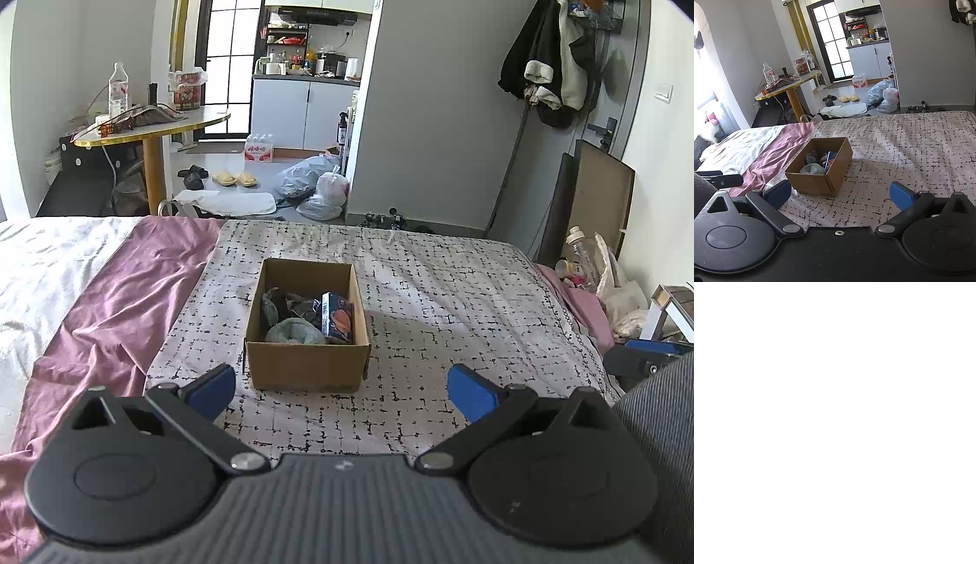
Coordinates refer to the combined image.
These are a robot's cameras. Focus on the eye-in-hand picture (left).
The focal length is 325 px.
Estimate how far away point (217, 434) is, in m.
0.068
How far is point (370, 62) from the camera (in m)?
1.305
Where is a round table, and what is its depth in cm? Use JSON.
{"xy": [151, 130], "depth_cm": 68.0}
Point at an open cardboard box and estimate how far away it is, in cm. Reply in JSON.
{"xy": [303, 367], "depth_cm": 40.2}
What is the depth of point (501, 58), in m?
1.221
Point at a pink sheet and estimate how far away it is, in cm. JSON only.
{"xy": [116, 312], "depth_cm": 50.6}
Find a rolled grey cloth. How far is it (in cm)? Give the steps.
Position in the image: (294, 331)
Edge pixels: (269, 329), (322, 332)
Size in pixels = √((322 - 269)² + (332 - 329)²) = 53 px
Actual size ≈ 7.2 cm
Depth = focal length · actual size / size in pixels = 325 · 7.2 / 53 = 44.2 cm
